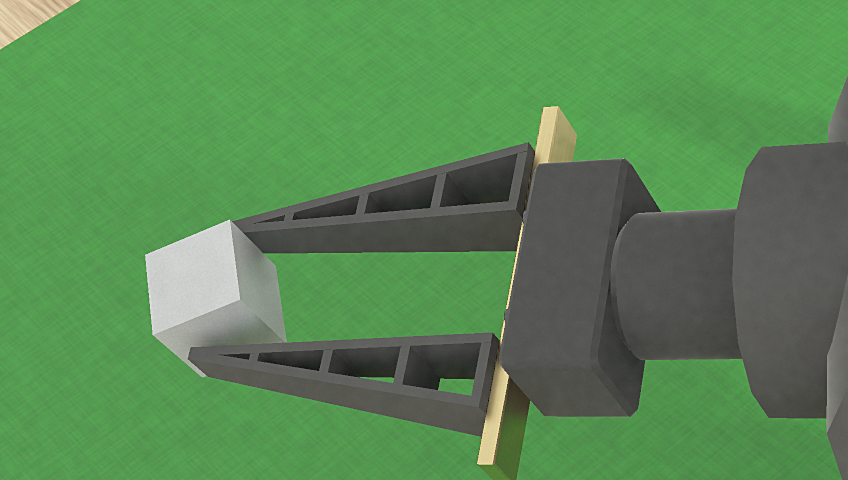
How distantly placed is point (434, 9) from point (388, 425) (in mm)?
270

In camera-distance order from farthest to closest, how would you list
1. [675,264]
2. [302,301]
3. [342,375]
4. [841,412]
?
1. [302,301]
2. [342,375]
3. [675,264]
4. [841,412]

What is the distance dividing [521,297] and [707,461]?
0.258 metres

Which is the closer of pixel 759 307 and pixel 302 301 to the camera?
pixel 759 307

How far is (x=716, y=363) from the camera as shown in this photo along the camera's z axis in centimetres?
83.5

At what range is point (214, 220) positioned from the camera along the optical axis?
932mm

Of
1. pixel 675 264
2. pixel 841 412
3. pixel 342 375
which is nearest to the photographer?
pixel 841 412

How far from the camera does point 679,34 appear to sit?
97.5 centimetres

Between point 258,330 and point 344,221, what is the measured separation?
4.7 cm

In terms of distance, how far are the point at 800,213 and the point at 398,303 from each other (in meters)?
0.379

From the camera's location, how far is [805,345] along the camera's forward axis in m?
0.521

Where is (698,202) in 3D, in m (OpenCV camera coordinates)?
(0.129, -0.018, 0.898)

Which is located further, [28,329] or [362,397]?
[28,329]

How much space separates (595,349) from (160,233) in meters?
0.419

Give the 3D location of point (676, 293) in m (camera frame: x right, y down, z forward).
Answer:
(0.073, 0.015, 0.552)

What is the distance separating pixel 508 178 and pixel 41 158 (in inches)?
16.57

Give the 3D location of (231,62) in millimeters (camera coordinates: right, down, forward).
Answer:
(-101, -93, 1006)

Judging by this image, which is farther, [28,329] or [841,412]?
[28,329]

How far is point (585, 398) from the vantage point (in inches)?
22.54

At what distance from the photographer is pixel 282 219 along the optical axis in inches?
25.41

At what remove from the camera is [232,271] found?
2.064 feet

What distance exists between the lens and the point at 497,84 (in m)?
0.969

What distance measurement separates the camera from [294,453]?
833 mm
